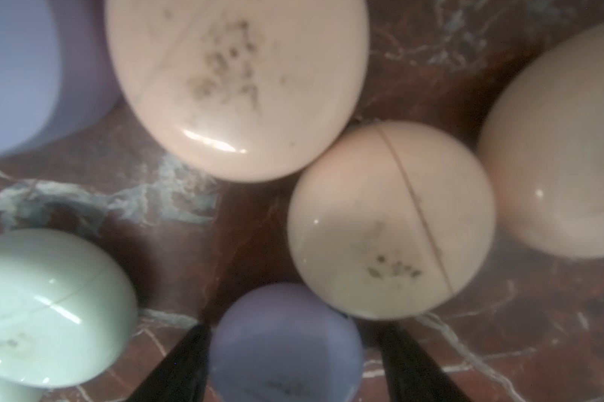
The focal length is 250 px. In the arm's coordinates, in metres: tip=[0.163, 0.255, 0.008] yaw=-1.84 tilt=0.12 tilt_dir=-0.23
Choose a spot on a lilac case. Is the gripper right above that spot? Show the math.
Lilac case: at (286, 358)
Going straight down, the gripper lands at: (296, 338)
Offset right in the picture ~ -0.003 m
Offset up in the picture ~ 0.012 m (measured in the arm's xy plane; from this camera angle, the point appears below the landing spot)
Picture right, in the arm's axes = (cos(yaw), sin(yaw)) = (cos(-1.84), sin(-1.84)) = (-0.266, -0.964)
Picture up, in the arm's axes = (-sin(yaw), cos(yaw)) = (0.964, -0.266)
Move = offset right * picture right + offset up * picture up = -0.003 * (-0.266, -0.964) + 0.012 * (0.964, -0.266) = (0.012, 0.000) m
Goal = tip + move = (0.163, 0.255) + (0.012, 0.000) = (0.175, 0.255) m
Length of the move = sqrt(0.012**2 + 0.000**2) = 0.012 m
Lined up (within 0.02 m)? 0.012 < 0.02, so yes
